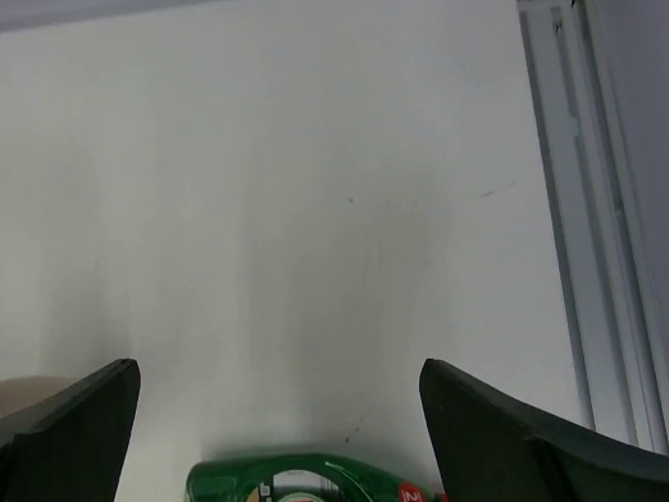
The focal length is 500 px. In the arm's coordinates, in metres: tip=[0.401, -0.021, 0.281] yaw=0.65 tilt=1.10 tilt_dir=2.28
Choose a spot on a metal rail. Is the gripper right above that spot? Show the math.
Metal rail: pixel (586, 211)
Spot straight below the gripper: (321, 404)
Gap right in the image: about 0.225 m
Gap up in the image: about 0.153 m
Image right, in the arm's axes = (cos(yaw), sin(yaw)) = (cos(0.65), sin(0.65)) = (0.796, 0.605)
Image up, in the arm's axes = (-sin(yaw), cos(yaw)) = (-0.605, 0.796)
Move = gap right * image right + gap up * image up = 0.225 * (0.796, 0.605) + 0.153 * (-0.605, 0.796) = (0.087, 0.258) m
New position = tip + move = (0.401, -0.021) + (0.087, 0.258) = (0.488, 0.237) m
Distance to move = sqrt(0.087^2 + 0.258^2) = 0.272 m
Lined up (within 0.02 m)? 0.272 >= 0.02, so no
